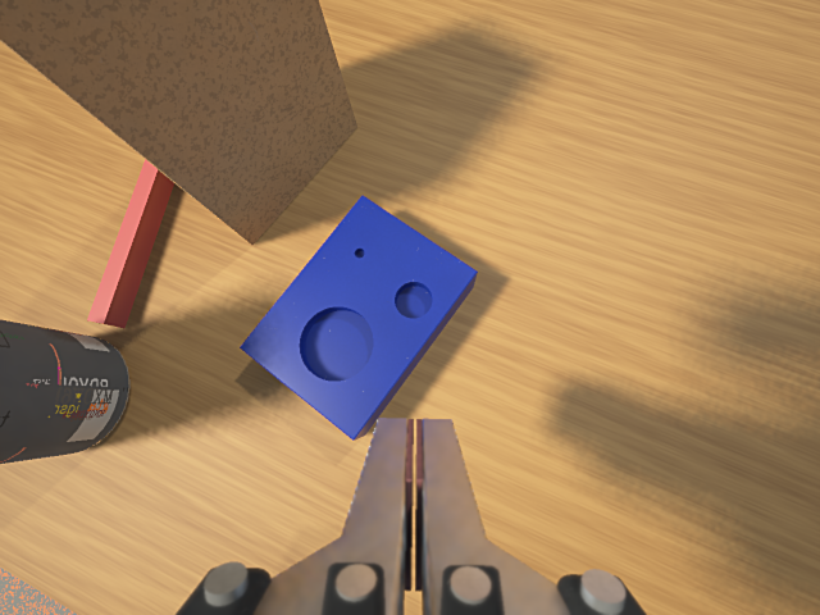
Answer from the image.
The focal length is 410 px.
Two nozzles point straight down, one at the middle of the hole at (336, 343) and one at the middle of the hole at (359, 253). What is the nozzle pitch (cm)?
3.8
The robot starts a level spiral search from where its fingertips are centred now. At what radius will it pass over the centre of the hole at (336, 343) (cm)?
5.0
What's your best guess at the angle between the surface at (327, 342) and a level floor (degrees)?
0
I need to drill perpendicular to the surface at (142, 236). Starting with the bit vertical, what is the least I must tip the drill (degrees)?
89
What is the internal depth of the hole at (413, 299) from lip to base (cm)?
0.7
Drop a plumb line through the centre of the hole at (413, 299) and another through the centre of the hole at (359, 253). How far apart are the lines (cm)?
3.0
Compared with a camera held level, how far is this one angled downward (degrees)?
77
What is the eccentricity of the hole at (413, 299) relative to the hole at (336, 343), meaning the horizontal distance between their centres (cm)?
3.5
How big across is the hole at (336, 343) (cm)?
3.0
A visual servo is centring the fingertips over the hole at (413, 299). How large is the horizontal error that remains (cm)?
5.4
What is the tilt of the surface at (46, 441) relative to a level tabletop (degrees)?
90
